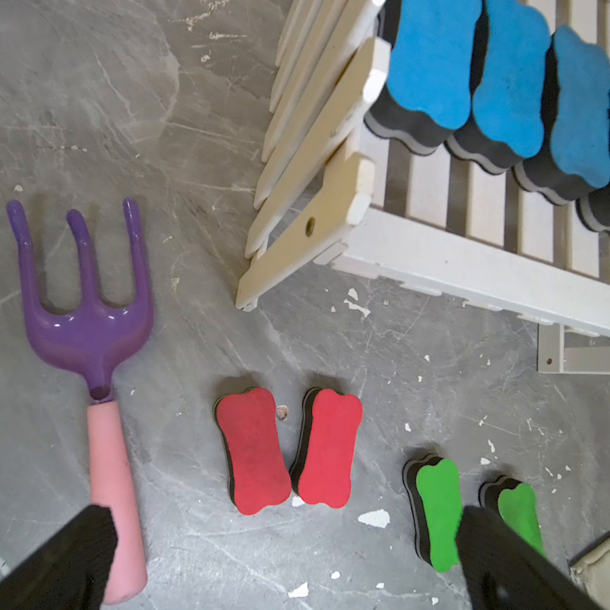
Tell me the along-axis distance from the gripper's tips to the purple garden fork @ (89, 339). Give it in centimetres. Answer: 13.2 centimetres.
What's the sideways correction so the jaws line up with the red eraser @ (246, 413), in centimetres? Answer: Left 2.1 centimetres.
how far forward along the gripper's pointing direction is the red eraser @ (246, 413) relative to the finger tips
Give it in centimetres. Answer: 12.3 centimetres.
Looking at the image, how far left or right of the fingertips is the purple garden fork @ (89, 339), in centimetres? Answer: Left 11.6 centimetres.
